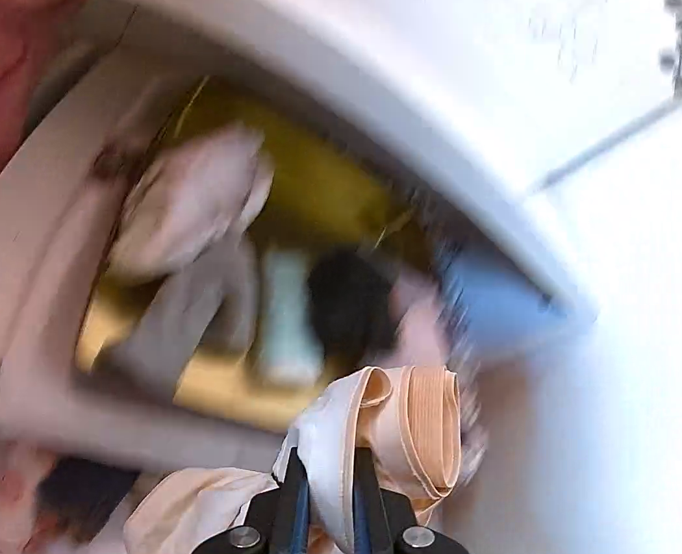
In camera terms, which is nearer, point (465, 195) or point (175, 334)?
point (175, 334)

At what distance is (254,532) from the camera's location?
2.70 inches

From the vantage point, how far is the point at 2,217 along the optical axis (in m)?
0.245

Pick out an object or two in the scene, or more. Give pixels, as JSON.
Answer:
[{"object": "peach garment", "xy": [404, 419]}, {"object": "open white drawer", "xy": [34, 302]}]

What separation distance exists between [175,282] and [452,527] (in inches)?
19.86

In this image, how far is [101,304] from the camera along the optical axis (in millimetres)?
247

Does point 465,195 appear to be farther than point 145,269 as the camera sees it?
Yes

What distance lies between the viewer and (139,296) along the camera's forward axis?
0.267 metres

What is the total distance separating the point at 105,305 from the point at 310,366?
0.148 meters

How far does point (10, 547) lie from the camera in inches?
7.72

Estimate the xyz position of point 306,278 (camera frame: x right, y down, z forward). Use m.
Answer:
(-0.028, 0.001, 0.370)

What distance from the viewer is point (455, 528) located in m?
0.528

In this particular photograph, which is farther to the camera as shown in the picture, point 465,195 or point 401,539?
point 465,195

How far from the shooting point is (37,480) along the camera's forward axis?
0.771 ft

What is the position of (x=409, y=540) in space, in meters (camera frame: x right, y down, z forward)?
(0.012, 0.045, 0.067)

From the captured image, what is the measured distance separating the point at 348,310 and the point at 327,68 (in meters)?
0.182

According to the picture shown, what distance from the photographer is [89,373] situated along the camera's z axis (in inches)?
8.74

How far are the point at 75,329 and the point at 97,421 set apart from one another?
5.6 cm
